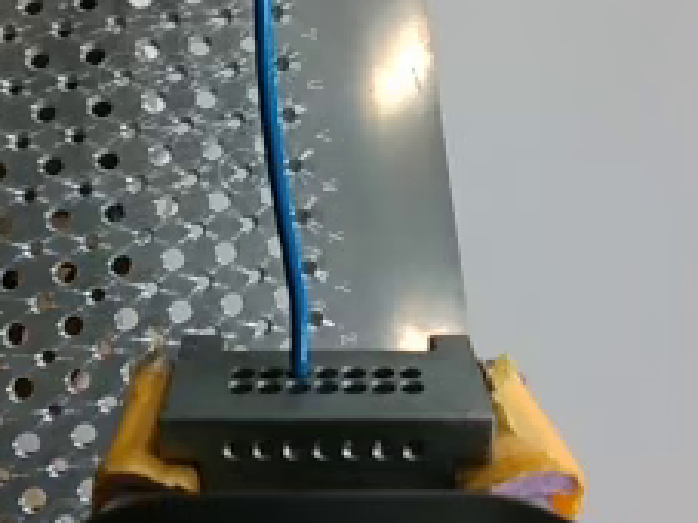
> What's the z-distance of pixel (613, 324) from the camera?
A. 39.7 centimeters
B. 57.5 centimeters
A. 39.7 centimeters
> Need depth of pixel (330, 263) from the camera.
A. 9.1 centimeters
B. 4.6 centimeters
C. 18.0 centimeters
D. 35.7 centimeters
D. 35.7 centimeters
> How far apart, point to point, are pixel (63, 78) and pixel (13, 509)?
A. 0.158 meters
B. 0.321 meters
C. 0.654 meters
A. 0.158 meters
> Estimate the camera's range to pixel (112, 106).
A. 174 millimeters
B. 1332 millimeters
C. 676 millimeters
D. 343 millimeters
D. 343 millimeters
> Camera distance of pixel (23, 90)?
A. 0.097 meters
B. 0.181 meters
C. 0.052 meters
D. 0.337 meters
D. 0.337 meters
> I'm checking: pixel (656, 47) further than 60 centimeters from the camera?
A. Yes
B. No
B. No
